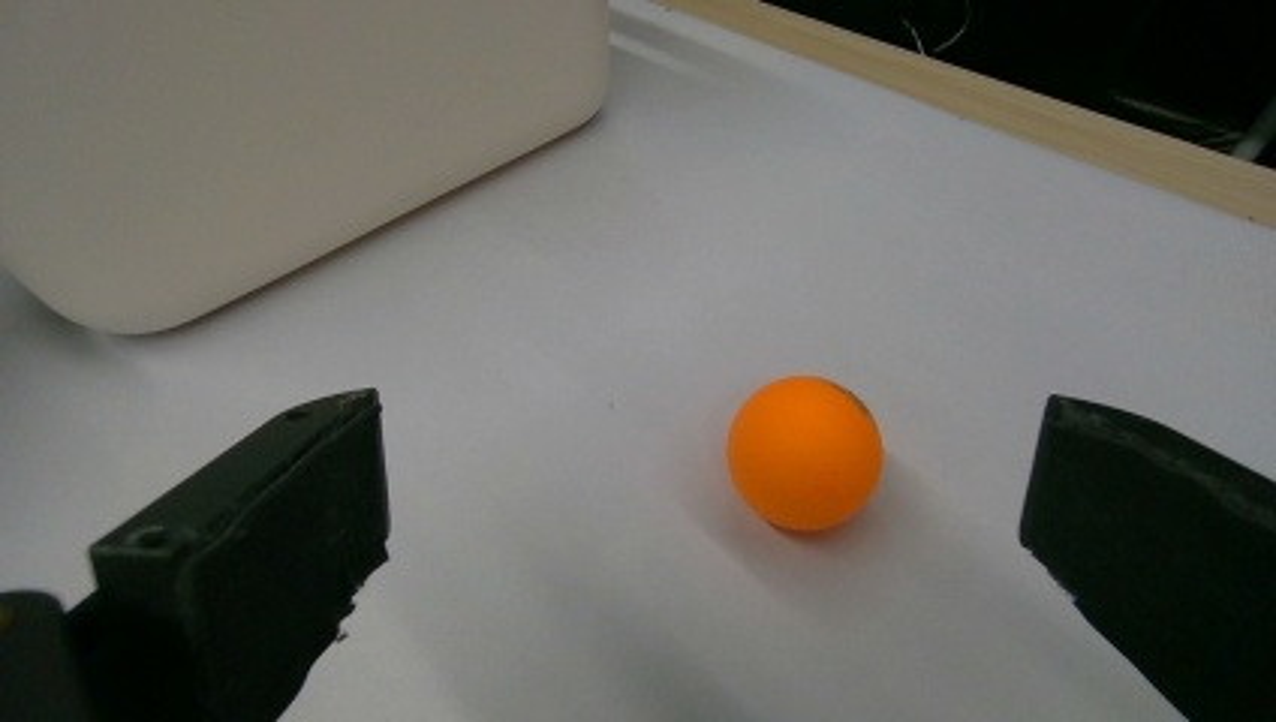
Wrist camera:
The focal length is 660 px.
Would the orange ball turn out too wide for fingers spreading to 1.8 centimeters? (yes/no)
Answer: yes
To end up at the orange ball, should the wooden strip be nudged left or right?
Answer: left
Depth relative to the camera, the orange ball vs the wooden strip: closer or farther?
Answer: closer
Ignoring horizontal offset, is the orange ball down or up from the wooden strip in the frame?
Answer: down
